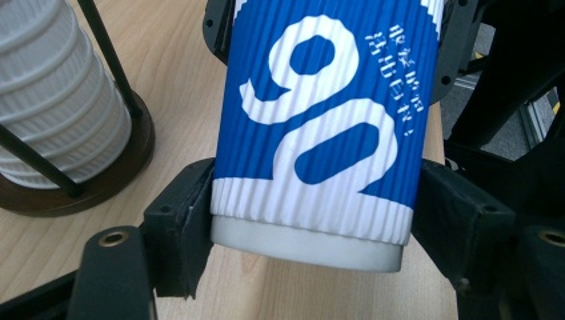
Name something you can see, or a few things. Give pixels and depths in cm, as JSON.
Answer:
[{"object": "cup", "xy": [320, 126], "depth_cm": 6.2}]

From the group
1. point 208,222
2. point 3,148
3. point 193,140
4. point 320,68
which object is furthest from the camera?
point 193,140

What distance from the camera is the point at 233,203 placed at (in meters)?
0.068

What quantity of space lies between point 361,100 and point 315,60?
13 mm

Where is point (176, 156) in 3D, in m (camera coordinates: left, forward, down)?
(0.075, 0.204, -0.003)

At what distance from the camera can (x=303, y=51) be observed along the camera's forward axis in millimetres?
62

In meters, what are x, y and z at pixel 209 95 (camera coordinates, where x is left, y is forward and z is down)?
(0.060, 0.236, -0.053)

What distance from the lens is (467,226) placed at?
0.065 m

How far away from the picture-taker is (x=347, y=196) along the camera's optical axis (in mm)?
63

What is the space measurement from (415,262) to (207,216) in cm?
15.2

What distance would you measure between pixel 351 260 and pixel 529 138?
149.1 centimetres

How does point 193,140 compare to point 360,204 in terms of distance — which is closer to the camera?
point 360,204

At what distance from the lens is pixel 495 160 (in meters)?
0.366

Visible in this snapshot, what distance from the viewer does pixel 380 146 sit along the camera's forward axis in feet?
0.208

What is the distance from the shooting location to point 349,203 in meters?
0.063

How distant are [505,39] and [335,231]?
1.365ft

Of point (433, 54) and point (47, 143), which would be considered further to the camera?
point (47, 143)

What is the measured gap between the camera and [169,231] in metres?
0.065
